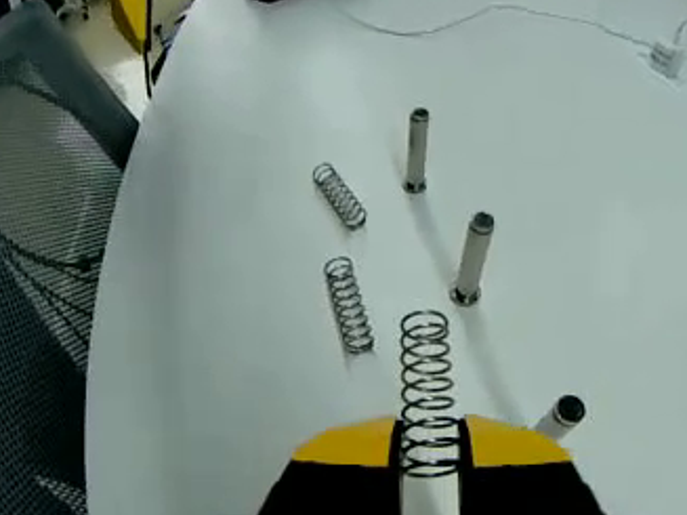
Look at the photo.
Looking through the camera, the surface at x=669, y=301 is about 21.7cm away.
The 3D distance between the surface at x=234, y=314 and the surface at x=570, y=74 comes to 40.4cm.
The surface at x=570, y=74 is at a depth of 39.5cm.
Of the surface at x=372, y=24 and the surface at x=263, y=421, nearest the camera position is the surface at x=263, y=421.
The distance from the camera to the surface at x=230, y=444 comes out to 19.2cm.
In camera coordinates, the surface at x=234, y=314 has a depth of 23.8cm.
